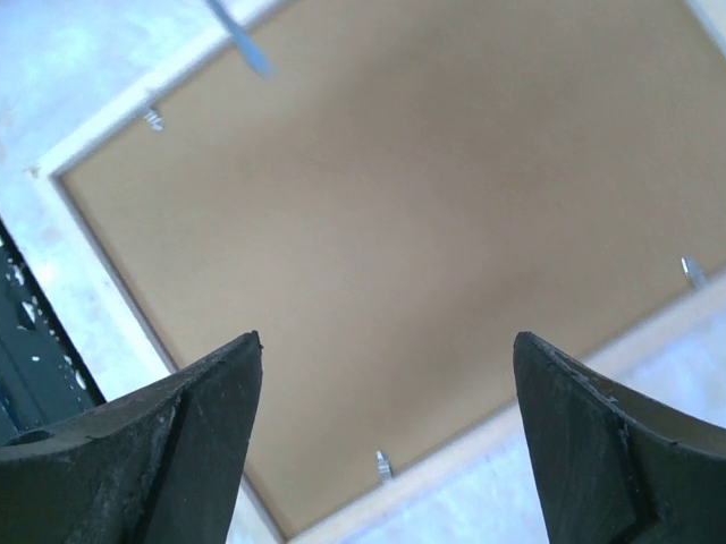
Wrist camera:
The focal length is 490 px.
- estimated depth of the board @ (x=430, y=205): 31.6 centimeters
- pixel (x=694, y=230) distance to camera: 28.5 centimeters
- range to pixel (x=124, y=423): 8.3 centimeters
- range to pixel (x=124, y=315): 35.8 centimeters
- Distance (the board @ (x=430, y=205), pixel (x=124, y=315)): 22.8 centimeters
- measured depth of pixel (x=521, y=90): 30.5 centimeters
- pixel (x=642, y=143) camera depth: 29.0 centimeters
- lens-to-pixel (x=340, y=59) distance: 32.8 centimeters
